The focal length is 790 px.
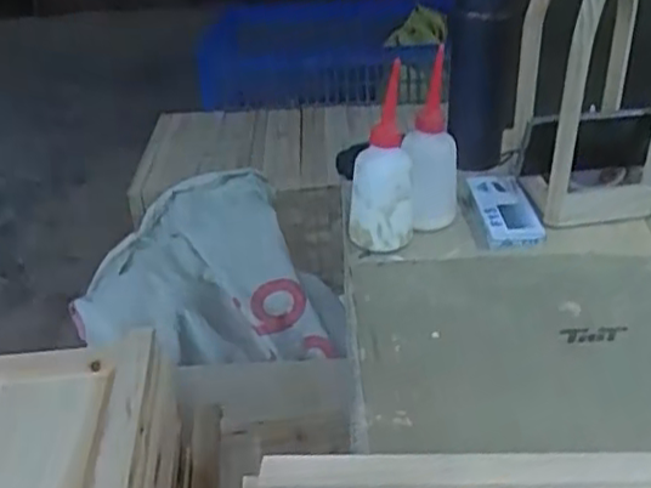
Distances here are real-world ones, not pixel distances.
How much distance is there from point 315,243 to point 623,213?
93.6 centimetres

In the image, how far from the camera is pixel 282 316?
113.7cm

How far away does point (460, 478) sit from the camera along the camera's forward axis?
48.9cm

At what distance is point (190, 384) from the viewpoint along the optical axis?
3.330ft

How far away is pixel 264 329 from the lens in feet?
3.702

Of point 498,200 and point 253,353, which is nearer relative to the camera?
point 498,200

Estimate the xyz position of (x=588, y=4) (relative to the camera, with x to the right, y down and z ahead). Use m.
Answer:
(0.229, -0.209, 0.690)

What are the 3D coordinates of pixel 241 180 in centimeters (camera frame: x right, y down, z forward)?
(-13.5, -10.2, 125.6)

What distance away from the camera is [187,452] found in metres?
0.840

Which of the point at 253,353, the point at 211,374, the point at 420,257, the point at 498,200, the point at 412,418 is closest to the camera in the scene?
the point at 412,418

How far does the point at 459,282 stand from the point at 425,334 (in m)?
0.081

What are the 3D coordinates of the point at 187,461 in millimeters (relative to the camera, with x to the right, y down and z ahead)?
(-145, 229, 821)

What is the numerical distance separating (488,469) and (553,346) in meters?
0.177

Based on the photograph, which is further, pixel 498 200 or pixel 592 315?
pixel 498 200

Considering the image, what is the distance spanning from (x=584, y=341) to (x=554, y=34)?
0.328 metres

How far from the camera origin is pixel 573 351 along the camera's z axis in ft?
2.114

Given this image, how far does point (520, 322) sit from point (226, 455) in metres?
0.370

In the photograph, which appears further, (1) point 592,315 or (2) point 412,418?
(1) point 592,315

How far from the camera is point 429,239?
79.2 centimetres

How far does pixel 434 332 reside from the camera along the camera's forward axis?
66.1 centimetres

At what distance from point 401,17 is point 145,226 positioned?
133.8 centimetres

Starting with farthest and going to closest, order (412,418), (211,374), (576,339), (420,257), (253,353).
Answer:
(253,353) > (211,374) > (420,257) > (576,339) > (412,418)

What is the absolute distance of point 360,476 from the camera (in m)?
0.489
